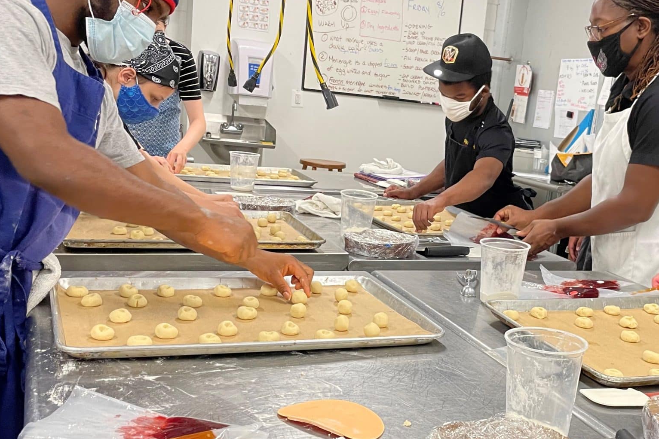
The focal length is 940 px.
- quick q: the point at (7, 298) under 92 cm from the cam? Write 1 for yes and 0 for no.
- 0
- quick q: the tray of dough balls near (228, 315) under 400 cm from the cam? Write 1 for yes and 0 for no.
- 1
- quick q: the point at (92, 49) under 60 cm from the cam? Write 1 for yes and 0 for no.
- 0
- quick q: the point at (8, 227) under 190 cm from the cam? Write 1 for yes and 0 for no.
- 1
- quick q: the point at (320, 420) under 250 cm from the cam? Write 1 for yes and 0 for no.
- 1
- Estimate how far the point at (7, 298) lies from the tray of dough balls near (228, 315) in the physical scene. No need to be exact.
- Looks like 14 in.
